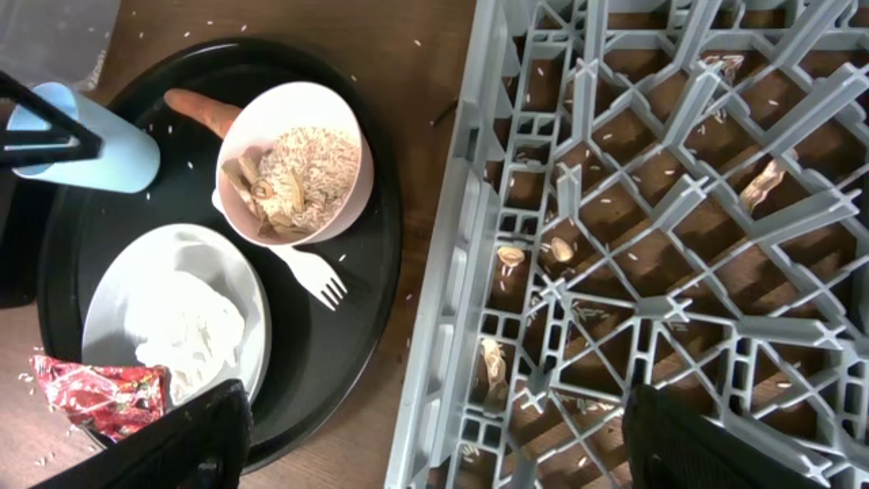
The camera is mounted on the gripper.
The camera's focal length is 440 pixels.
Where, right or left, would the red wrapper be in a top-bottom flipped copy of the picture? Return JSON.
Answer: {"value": "left"}
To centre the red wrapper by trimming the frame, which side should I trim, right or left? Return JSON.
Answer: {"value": "right"}
